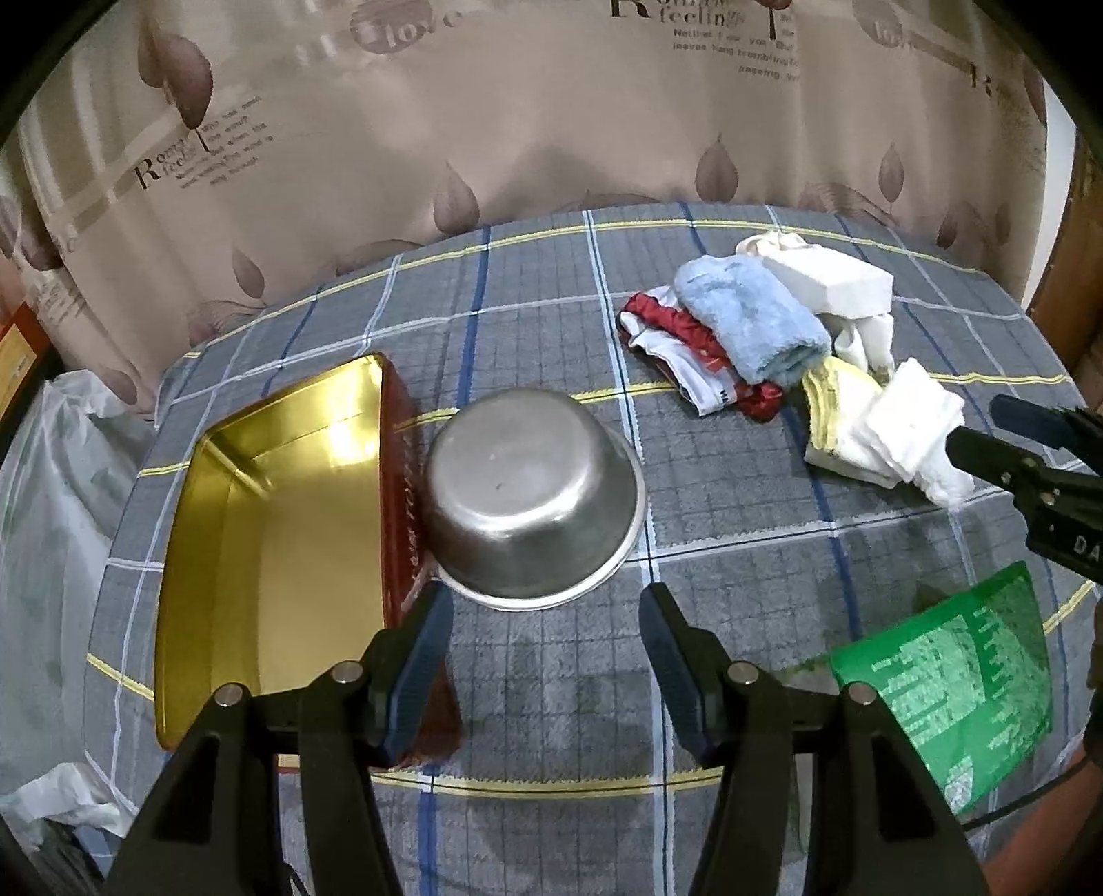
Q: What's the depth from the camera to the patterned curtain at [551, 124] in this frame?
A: about 11.8 inches
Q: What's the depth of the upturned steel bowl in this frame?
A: about 7.2 inches
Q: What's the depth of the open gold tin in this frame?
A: about 9.4 inches
